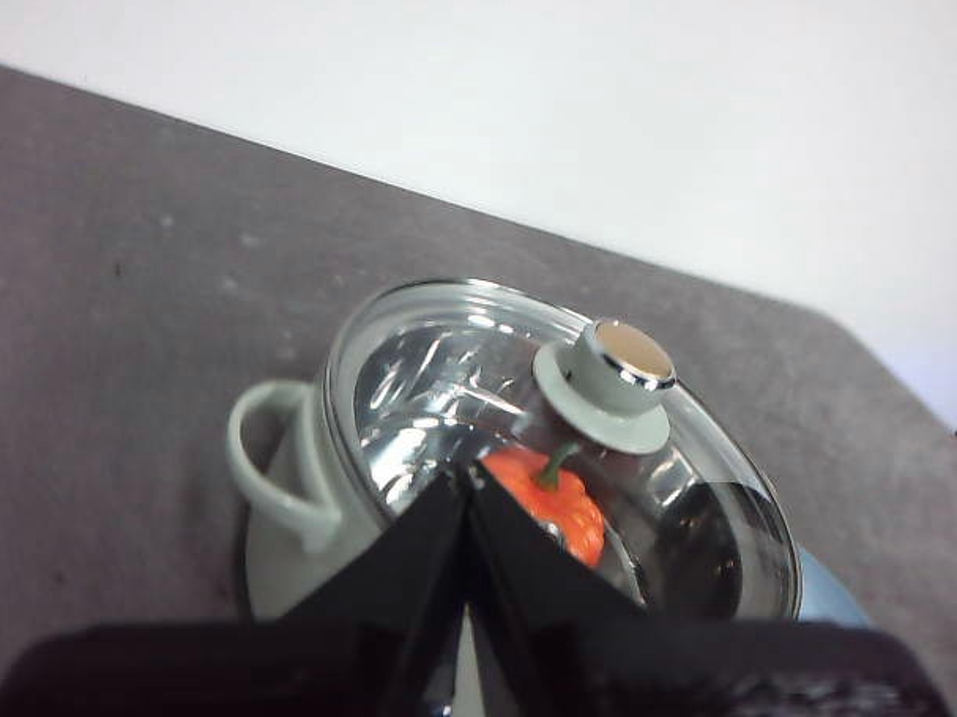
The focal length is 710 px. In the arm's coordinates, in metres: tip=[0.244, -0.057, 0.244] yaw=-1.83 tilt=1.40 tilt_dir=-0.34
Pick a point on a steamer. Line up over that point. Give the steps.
Steamer: pixel (289, 487)
Spot straight below the gripper: below the picture
Gap right in the picture: about -0.018 m
Gap up in the picture: about 0.116 m
Picture right, in the arm's axes = (cos(yaw), sin(yaw)) = (cos(-1.83), sin(-1.83)) = (-0.256, -0.967)
Picture up, in the arm's axes = (-sin(yaw), cos(yaw)) = (0.967, -0.256)
Move = gap right * picture right + gap up * picture up = -0.018 * (-0.256, -0.967) + 0.116 * (0.967, -0.256) = (0.117, -0.012) m
Goal = tip + move = (0.244, -0.057) + (0.117, -0.012) = (0.361, -0.069) m
Length of the move = sqrt(0.117^2 + (-0.012)^2) = 0.118 m
Lined up to begin with (within 0.02 m)? 0.118 >= 0.02, so no
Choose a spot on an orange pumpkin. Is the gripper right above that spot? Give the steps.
Orange pumpkin: pixel (555, 501)
Spot straight below the gripper: below the picture
Gap right in the picture: about 0.109 m
Gap up in the picture: about 0.160 m
Picture right, in the arm's axes = (cos(yaw), sin(yaw)) = (cos(-1.83), sin(-1.83)) = (-0.256, -0.967)
Picture up, in the arm's axes = (-sin(yaw), cos(yaw)) = (0.967, -0.256)
Move = gap right * picture right + gap up * picture up = 0.109 * (-0.256, -0.967) + 0.160 * (0.967, -0.256) = (0.127, -0.146) m
Goal = tip + move = (0.244, -0.057) + (0.127, -0.146) = (0.371, -0.203) m
Length of the move = sqrt(0.127^2 + (-0.146)^2) = 0.194 m
Lined up (within 0.02 m)? 0.194 >= 0.02, so no
